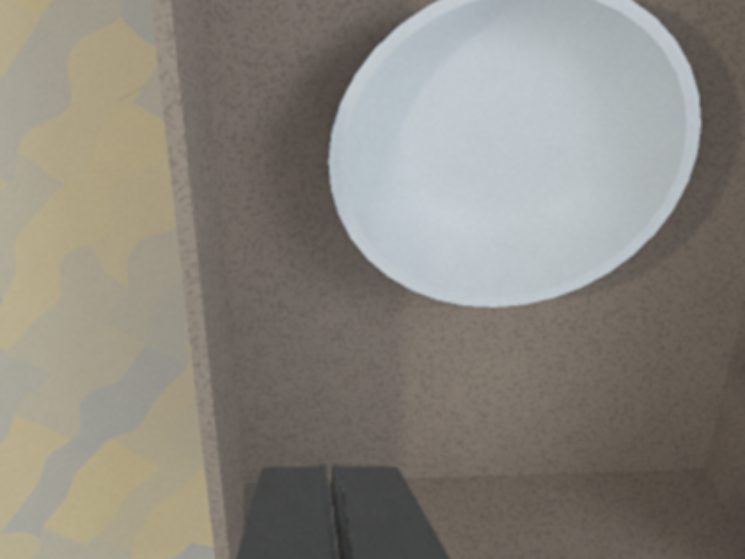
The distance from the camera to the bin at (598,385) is 264 millimetres.
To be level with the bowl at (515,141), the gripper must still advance 126 millimetres.
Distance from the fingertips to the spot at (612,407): 195 millimetres.
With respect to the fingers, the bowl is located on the right.
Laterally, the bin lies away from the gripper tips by 97 millimetres right.
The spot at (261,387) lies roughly 165 millimetres from the fingertips.
